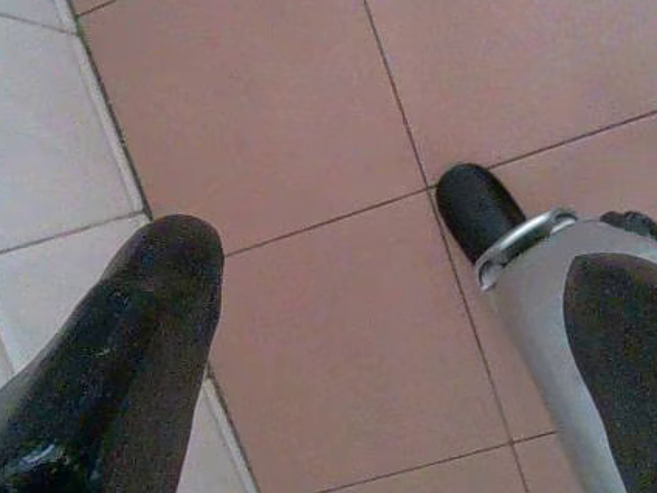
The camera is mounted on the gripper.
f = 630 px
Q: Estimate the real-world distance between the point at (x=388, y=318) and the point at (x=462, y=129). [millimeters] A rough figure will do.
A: 209 millimeters.
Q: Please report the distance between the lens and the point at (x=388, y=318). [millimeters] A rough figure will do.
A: 665 millimeters.
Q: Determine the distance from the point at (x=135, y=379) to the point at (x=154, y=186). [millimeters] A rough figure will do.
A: 638 millimeters.
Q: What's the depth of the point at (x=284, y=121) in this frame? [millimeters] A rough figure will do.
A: 646 millimeters.
